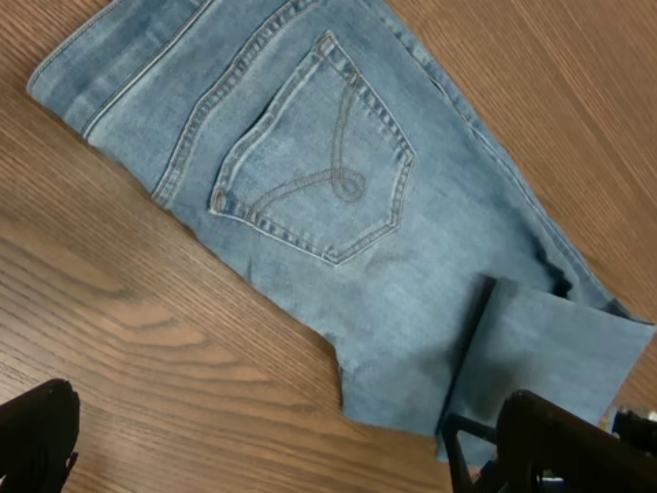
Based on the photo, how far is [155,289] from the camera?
297mm

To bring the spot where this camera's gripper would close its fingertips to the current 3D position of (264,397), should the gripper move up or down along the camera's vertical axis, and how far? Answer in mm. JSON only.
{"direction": "down", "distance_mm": 84}

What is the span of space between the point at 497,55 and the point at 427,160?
11.6 cm

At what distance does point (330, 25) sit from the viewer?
0.323 metres

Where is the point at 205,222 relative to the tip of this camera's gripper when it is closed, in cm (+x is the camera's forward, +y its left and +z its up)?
(21.0, 7.7, 5.1)

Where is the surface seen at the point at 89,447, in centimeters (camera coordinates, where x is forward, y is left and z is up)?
(29.2, 16.5, -13.9)

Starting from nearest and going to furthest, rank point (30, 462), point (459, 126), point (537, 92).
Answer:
1. point (30, 462)
2. point (459, 126)
3. point (537, 92)

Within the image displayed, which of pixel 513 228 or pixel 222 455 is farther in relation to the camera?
pixel 513 228

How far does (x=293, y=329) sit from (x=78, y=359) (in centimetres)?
15.3

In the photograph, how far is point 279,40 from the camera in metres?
0.308

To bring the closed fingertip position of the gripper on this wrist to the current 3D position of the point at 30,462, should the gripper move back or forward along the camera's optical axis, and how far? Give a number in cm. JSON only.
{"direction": "back", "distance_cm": 1.9}

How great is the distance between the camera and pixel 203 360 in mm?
319

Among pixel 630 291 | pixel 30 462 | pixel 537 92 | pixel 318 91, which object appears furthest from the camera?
pixel 630 291

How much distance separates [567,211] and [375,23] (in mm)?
270

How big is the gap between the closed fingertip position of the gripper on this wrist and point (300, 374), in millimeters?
270

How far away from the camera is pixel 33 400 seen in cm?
7.6

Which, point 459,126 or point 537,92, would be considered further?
point 537,92

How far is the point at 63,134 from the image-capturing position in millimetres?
259

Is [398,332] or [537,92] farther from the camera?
[537,92]

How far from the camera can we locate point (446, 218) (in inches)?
15.33

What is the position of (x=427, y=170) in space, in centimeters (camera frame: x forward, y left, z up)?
(37.3, -8.1, 6.2)

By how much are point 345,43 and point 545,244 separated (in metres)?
0.266

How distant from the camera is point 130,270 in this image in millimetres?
288

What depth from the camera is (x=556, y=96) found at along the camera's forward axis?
429 millimetres

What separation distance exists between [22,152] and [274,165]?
0.522 ft

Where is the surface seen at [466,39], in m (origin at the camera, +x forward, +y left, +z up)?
(0.377, -0.113, 0.171)

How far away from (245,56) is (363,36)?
0.093 meters
